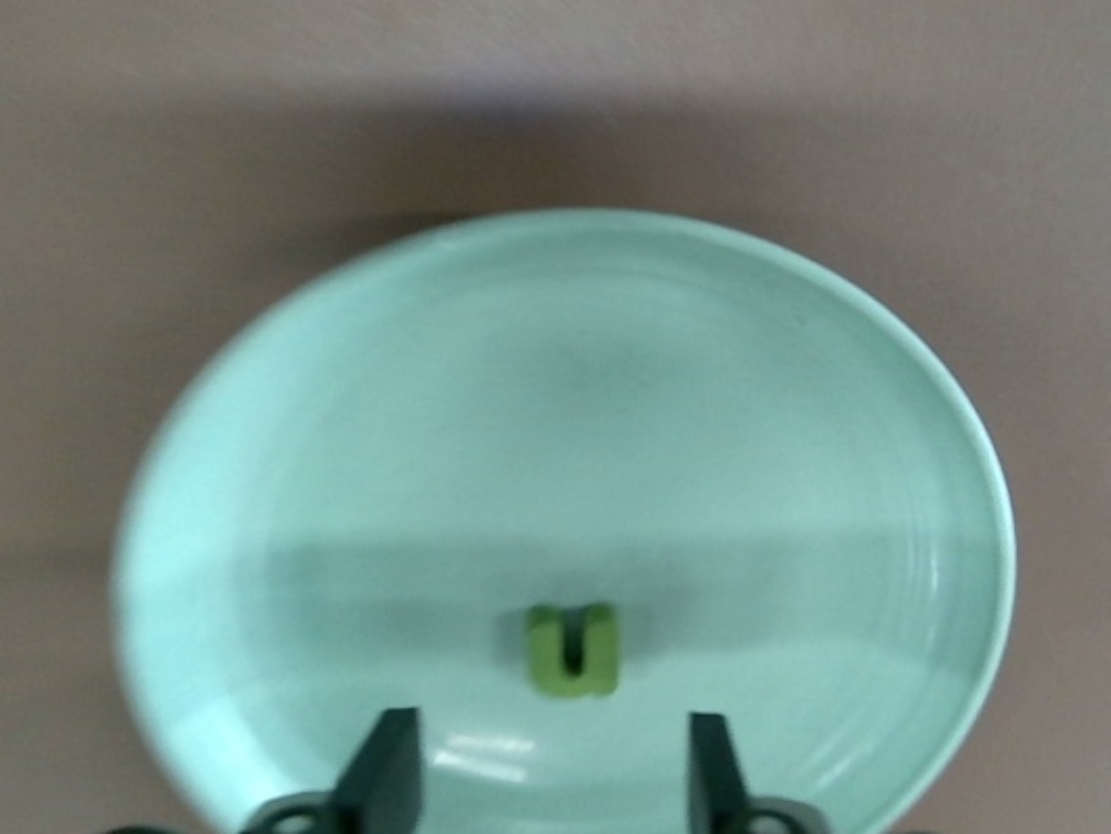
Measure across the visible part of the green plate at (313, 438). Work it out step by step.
Actual size ≈ 19.3 cm
Edge pixels: (114, 580), (1015, 580)
Apparent size = 1015 − 114 = 901 px
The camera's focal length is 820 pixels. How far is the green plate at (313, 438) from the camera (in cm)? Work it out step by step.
Depth = focal length × actual size / apparent size = 820 × 19.3 / 901 = 17.6 cm
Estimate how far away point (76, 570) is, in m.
0.19
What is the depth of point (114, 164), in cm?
15.7
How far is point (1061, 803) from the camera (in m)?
0.25
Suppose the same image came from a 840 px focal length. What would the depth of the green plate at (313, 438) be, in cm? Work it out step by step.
Depth = focal length × actual size / apparent size = 840 × 19.3 / 901 = 18.0 cm
